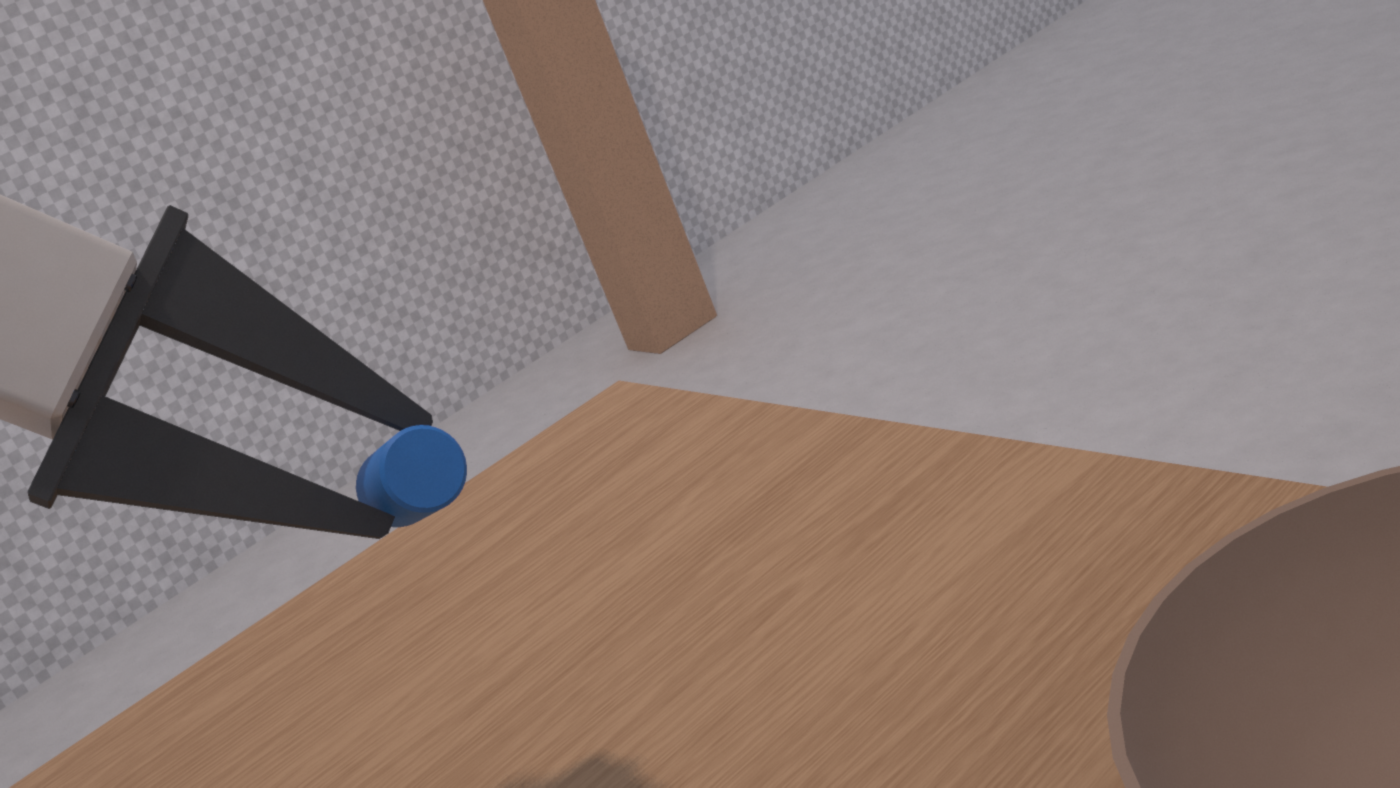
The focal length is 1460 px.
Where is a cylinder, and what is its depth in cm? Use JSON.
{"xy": [413, 474], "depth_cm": 39.9}
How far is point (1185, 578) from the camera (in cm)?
37.1
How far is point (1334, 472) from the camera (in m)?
2.083
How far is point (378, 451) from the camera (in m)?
0.408
